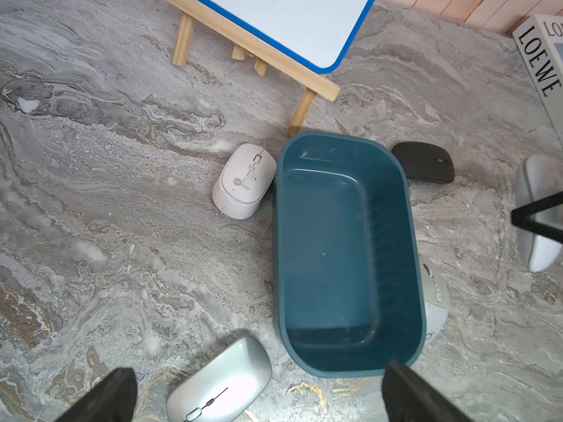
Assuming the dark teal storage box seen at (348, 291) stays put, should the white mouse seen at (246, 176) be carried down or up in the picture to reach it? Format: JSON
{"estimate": "down"}
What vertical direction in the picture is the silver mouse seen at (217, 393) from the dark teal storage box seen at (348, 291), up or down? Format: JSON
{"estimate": "down"}
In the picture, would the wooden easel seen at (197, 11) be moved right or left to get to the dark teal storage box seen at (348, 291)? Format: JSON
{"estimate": "right"}
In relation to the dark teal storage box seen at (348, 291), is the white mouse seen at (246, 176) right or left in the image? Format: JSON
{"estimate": "left"}
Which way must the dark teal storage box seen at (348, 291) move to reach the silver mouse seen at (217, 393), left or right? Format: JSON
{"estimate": "left"}
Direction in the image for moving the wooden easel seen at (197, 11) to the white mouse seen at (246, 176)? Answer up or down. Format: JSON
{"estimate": "down"}
